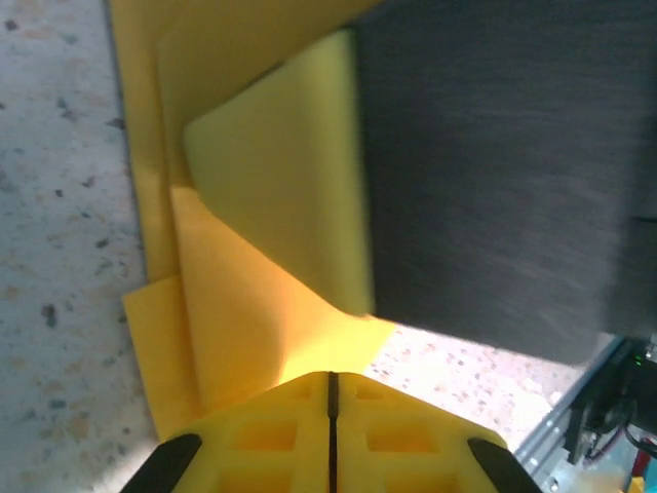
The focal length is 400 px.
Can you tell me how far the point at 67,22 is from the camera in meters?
0.062

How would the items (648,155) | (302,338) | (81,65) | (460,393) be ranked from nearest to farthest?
1. (648,155)
2. (81,65)
3. (302,338)
4. (460,393)

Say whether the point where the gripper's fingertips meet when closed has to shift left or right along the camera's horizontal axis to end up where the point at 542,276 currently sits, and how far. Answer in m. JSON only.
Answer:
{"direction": "right", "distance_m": 0.025}

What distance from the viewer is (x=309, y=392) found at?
0.079 metres

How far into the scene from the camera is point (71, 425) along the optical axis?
0.252ft

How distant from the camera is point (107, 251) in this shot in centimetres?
7.3

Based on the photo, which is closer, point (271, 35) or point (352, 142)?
point (352, 142)

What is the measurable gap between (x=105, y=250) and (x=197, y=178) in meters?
0.022

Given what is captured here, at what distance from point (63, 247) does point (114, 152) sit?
19 mm

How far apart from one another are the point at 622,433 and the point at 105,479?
55.3 cm

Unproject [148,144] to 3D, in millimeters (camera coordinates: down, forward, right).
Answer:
(-19, 73, -33)

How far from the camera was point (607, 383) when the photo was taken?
13.80 inches

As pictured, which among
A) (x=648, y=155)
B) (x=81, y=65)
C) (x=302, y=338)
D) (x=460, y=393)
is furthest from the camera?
(x=460, y=393)

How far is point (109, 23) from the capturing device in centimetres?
6.5

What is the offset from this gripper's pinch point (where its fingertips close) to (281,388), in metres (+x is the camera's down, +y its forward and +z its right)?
(-0.006, -0.013, -0.011)

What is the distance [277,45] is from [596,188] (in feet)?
0.220

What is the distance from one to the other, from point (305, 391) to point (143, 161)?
54 millimetres

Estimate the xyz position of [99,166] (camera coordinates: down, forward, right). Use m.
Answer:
(-0.014, 0.069, -0.040)

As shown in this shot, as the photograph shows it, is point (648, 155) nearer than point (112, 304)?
Yes

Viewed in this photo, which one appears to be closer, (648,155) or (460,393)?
(648,155)

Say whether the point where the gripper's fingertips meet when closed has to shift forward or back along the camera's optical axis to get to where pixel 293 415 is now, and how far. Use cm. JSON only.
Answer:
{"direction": "back", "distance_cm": 2.3}

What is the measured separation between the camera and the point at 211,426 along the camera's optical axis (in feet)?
0.216

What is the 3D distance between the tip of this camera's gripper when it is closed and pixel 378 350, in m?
0.044

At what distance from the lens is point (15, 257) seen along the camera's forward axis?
65mm

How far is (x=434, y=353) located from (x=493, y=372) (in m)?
0.064

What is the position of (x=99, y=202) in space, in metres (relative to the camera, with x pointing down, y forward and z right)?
(-0.008, 0.070, -0.041)

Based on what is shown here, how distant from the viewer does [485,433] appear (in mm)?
64
